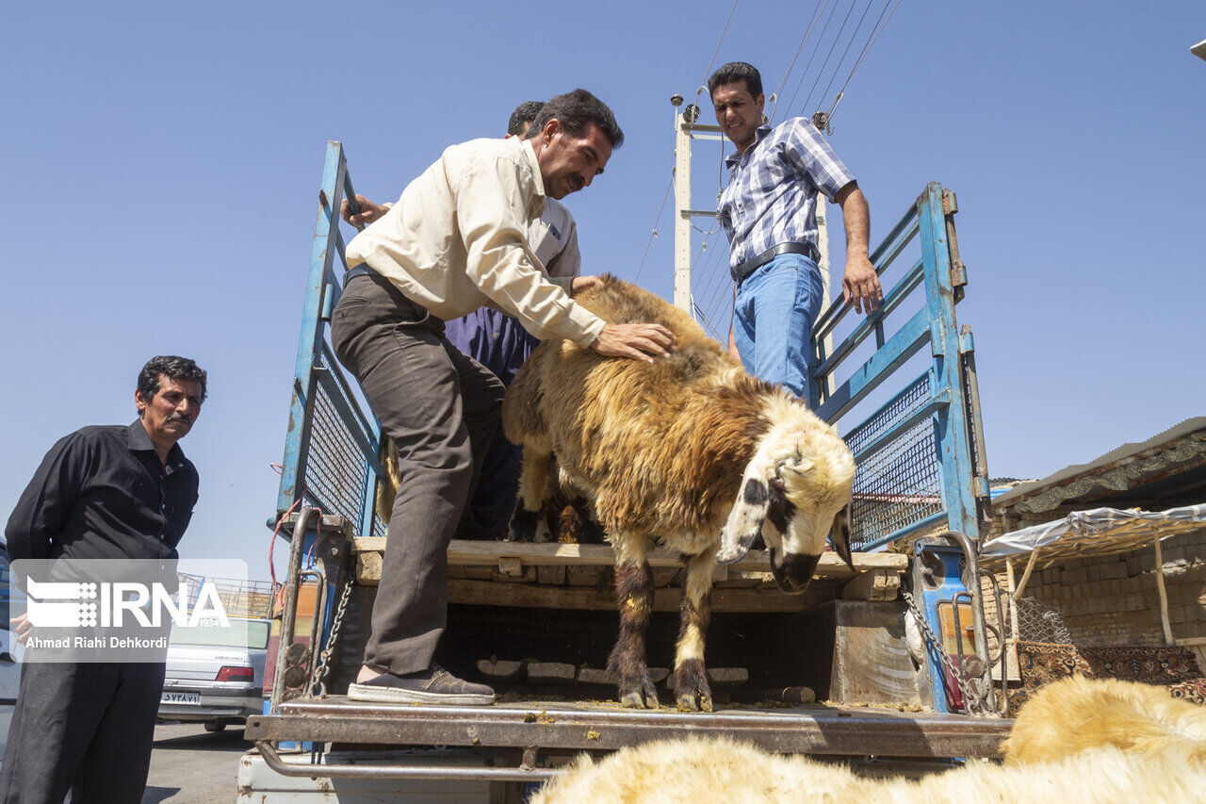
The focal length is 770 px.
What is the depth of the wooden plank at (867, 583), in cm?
351.0
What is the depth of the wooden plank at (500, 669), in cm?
402.7
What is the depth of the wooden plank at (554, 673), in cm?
399.0
